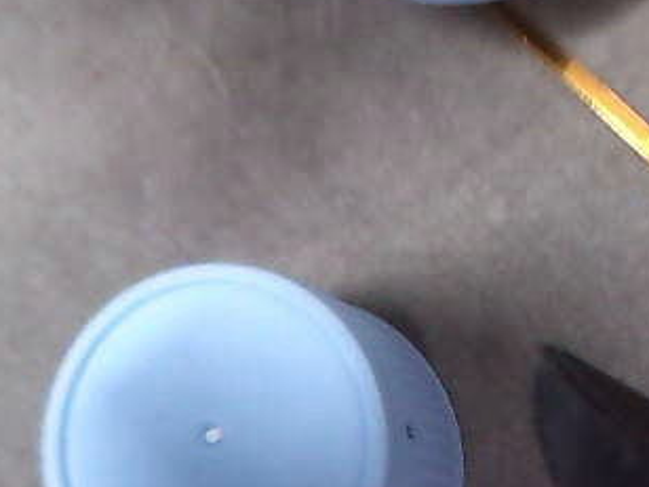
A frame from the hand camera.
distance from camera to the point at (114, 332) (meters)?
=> 0.160 m
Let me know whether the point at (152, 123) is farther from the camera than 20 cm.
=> yes
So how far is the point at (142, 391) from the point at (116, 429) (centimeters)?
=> 0.7 cm
